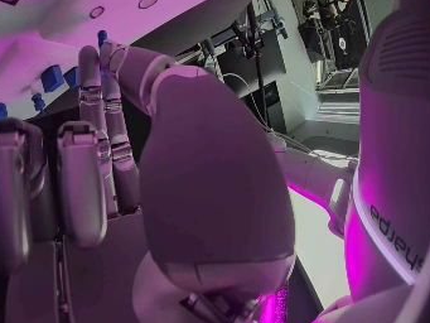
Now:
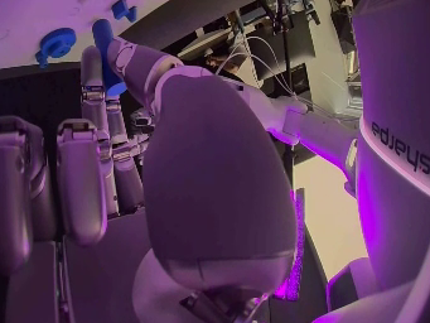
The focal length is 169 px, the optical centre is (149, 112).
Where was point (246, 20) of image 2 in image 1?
[216, 43]
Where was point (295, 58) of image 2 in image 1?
[267, 77]
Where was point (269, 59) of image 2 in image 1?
[240, 80]
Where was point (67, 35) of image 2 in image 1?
out of view
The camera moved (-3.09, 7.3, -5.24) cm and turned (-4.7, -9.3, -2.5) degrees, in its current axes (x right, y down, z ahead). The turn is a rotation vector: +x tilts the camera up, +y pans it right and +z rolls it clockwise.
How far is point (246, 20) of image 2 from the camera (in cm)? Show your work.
In image 1: (216, 43)
Lens distortion: too large to triangulate
Depth ≈ 113.0 cm
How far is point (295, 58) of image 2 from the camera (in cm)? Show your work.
In image 1: (267, 77)
Lens distortion: too large to triangulate
Depth ≈ 108.0 cm
